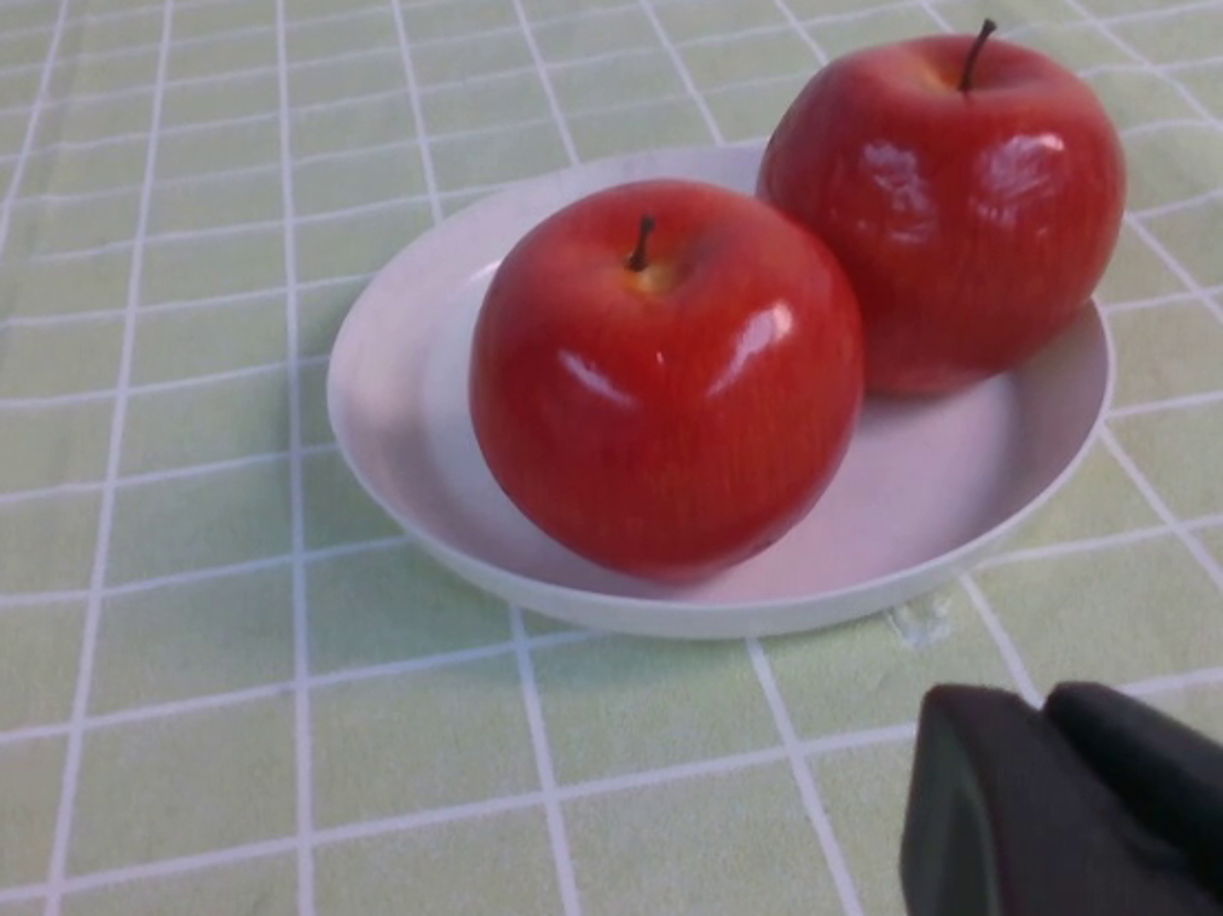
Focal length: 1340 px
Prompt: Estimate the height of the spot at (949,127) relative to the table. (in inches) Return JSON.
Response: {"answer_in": 3.0}

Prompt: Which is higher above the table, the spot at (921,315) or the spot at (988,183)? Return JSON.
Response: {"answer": "spot at (988,183)"}

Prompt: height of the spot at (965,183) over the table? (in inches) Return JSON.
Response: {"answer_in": 2.7}

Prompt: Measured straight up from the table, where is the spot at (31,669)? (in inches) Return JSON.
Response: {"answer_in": 0.0}

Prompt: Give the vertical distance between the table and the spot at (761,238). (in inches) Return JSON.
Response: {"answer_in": 2.9}

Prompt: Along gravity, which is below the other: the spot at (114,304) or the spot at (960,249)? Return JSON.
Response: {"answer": "spot at (114,304)"}

